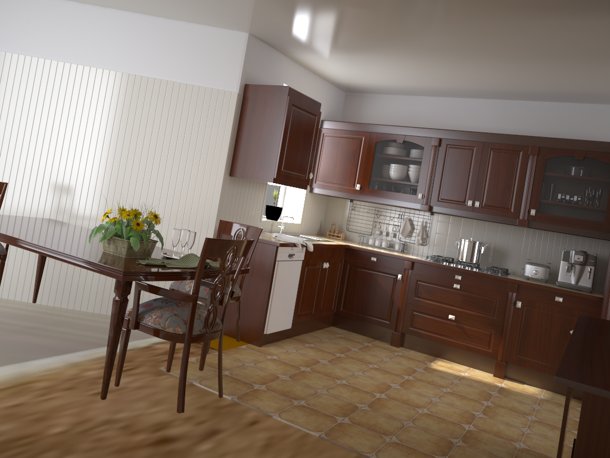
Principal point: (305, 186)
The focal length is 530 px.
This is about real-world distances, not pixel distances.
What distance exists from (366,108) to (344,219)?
4.07 feet

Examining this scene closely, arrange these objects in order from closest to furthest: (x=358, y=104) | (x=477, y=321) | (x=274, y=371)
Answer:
(x=274, y=371) → (x=477, y=321) → (x=358, y=104)

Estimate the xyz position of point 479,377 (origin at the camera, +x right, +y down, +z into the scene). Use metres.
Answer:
(1.39, 1.52, 4.20)

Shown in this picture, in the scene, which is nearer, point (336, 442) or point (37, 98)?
point (336, 442)

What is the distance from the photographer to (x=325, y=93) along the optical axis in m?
5.58

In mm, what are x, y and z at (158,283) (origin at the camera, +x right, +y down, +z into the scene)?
(-1183, 781, 4258)

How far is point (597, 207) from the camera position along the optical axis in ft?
13.8

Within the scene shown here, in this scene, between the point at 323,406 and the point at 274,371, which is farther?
the point at 274,371

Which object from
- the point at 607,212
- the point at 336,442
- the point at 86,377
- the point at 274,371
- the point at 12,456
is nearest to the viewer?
the point at 12,456

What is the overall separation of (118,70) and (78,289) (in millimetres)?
1794

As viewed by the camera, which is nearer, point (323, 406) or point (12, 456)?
point (12, 456)

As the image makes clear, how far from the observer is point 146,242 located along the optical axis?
2502mm

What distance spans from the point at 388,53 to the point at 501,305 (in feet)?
7.44

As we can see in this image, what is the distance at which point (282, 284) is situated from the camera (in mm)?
4168

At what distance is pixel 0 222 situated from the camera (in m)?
2.94

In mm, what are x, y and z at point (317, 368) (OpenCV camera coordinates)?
(91, 1290, 3748)

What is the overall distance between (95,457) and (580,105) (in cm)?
463

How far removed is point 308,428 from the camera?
107 inches

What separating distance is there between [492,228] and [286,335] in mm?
2209

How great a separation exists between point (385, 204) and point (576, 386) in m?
3.93

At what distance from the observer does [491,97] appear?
5.09 metres

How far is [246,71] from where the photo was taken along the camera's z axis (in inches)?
172

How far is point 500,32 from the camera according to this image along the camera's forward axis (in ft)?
11.2
